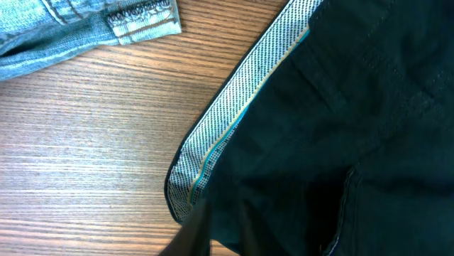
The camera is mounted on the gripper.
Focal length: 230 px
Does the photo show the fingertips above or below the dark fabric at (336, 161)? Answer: Below
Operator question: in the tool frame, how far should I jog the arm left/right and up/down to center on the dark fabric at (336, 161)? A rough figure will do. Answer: 8 centimetres right; 3 centimetres down
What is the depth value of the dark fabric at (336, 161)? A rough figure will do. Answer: About 17 centimetres
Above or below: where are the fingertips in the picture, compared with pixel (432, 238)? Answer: Above
